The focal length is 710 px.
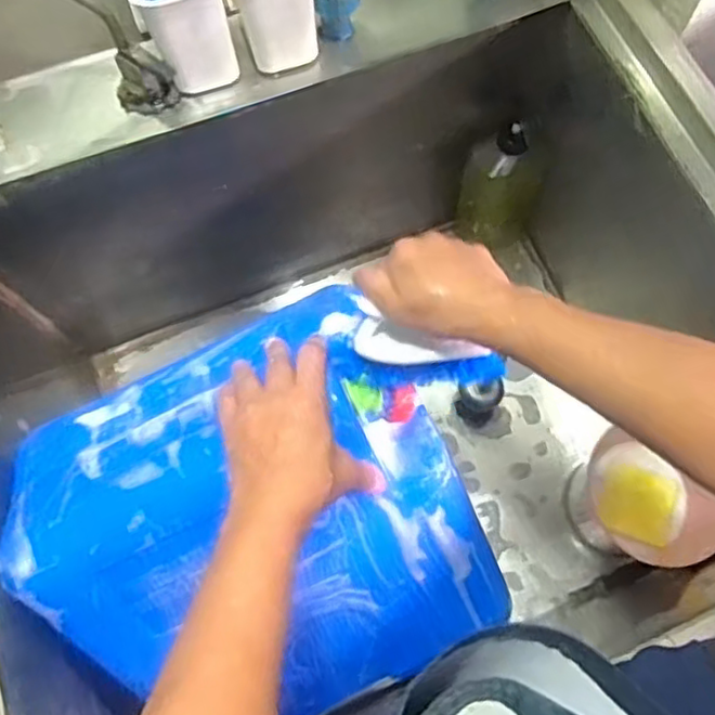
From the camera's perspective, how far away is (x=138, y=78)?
61.1 centimetres

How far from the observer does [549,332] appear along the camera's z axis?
442mm

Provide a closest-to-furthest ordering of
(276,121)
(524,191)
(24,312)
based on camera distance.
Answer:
(24,312), (524,191), (276,121)

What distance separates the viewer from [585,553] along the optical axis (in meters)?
0.876

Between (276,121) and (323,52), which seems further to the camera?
(276,121)

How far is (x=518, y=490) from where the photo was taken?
912 millimetres

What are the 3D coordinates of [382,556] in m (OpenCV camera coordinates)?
(0.024, 0.163, 0.605)

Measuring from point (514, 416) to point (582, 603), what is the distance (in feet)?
0.787

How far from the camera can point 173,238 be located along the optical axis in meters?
1.035

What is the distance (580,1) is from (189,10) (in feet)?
1.224

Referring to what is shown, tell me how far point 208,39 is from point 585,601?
741mm

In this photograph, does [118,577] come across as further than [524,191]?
No

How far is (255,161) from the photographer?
101.6 cm

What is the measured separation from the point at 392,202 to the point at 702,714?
81.6 centimetres

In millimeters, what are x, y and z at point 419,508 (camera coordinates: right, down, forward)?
(54, 122, 594)

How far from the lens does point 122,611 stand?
0.565 metres

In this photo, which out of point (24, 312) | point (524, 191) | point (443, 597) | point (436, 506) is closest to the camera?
point (436, 506)

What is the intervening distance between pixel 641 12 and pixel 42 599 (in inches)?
27.24

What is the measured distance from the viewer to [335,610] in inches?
24.62

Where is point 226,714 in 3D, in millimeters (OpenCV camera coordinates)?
(-60, 168, 358)

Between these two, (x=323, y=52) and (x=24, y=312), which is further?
(x=24, y=312)

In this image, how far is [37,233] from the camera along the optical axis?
972 millimetres

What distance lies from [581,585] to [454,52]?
2.085 feet
